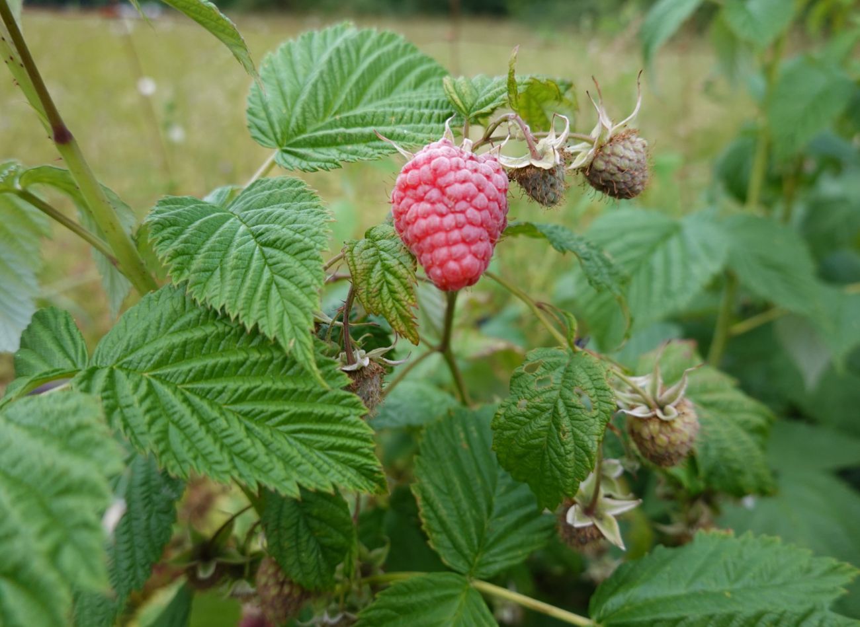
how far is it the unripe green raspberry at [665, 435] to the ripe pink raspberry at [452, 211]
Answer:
roughly 6.0cm
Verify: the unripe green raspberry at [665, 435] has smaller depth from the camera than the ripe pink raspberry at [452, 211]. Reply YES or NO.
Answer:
NO
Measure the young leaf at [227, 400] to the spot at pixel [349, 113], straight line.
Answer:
I get 6.2cm.
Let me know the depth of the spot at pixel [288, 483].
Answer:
The camera is 12.3cm from the spot at pixel [288, 483].
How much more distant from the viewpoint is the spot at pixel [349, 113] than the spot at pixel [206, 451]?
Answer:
by 3.3cm
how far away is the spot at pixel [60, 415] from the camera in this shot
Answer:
Depth: 11.3cm.
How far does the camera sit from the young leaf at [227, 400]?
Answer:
Roughly 12.9cm from the viewpoint.
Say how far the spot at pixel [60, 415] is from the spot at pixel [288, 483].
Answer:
Estimated: 3.4cm.
